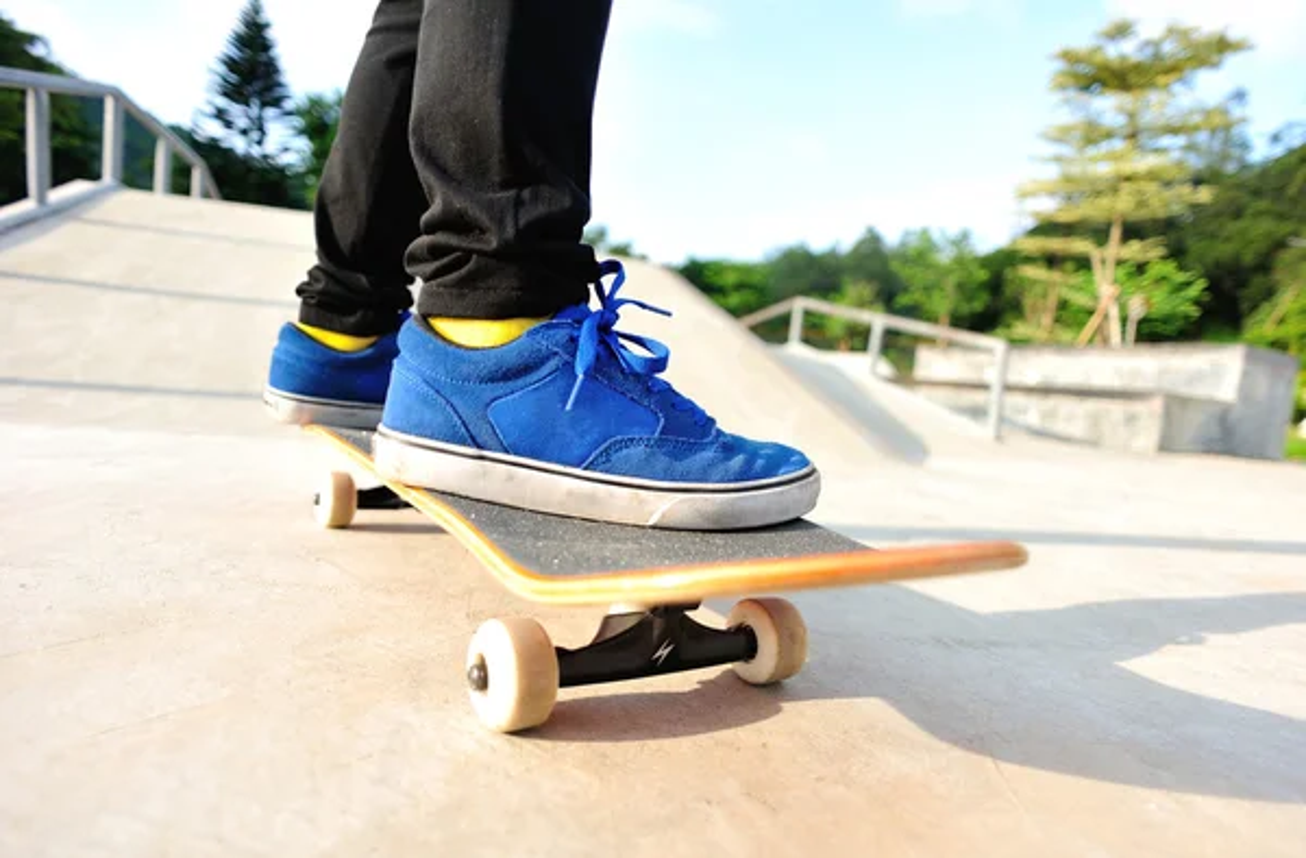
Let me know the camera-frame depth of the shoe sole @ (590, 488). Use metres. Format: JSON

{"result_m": 0.572}

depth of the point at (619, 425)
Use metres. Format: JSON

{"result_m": 0.575}

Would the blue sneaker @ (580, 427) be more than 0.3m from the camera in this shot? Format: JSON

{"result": true}

